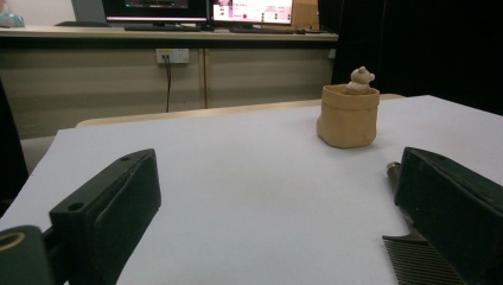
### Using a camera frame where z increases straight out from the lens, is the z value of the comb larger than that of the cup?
no

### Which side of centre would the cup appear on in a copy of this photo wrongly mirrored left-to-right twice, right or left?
right

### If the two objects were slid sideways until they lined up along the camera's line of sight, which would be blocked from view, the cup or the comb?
the cup

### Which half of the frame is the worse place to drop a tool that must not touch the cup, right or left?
right

